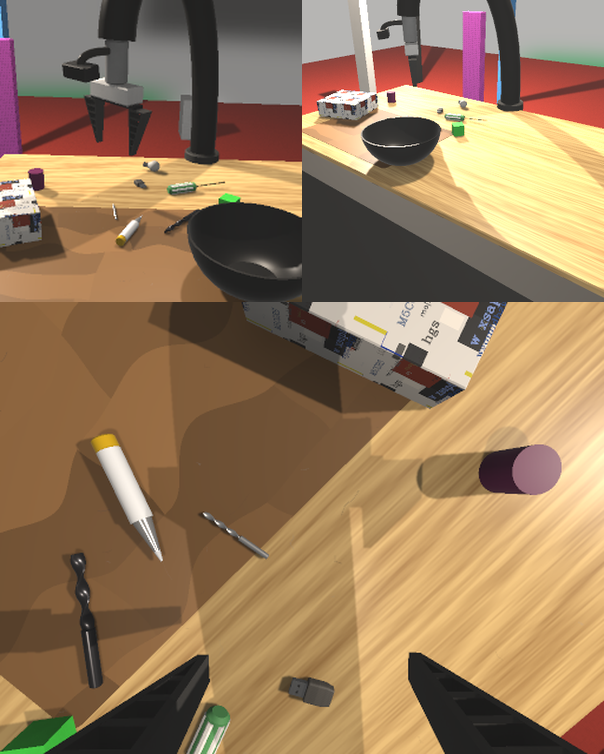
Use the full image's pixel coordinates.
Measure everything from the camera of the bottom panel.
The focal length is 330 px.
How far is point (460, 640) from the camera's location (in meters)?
0.260

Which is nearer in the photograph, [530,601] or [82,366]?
[82,366]

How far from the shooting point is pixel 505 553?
0.826ft

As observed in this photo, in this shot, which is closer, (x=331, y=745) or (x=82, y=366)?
(x=82, y=366)

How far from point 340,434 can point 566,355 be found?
6.59 inches

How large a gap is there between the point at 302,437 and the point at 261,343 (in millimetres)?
68

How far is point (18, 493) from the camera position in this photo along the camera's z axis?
9.32 inches

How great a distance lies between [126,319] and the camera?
223mm

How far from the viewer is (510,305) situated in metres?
0.229

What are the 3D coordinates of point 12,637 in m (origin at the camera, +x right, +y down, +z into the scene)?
(-0.217, 0.083, 0.251)

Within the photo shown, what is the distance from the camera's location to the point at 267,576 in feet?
0.820

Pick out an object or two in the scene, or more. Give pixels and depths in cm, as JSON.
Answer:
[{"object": "marker", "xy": [126, 488], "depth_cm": 22.3}, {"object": "plug", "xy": [313, 690], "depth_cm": 25.3}, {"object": "cylinder", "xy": [520, 470], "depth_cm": 20.6}, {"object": "block", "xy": [41, 735], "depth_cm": 24.1}]

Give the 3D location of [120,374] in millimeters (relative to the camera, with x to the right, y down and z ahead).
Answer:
(-124, -105, 228)

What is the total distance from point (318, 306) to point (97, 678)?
0.290 metres

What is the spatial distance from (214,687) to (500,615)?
230 millimetres

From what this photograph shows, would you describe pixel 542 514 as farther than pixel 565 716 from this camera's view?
No

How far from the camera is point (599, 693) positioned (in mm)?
269

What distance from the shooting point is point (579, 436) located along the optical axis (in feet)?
0.792
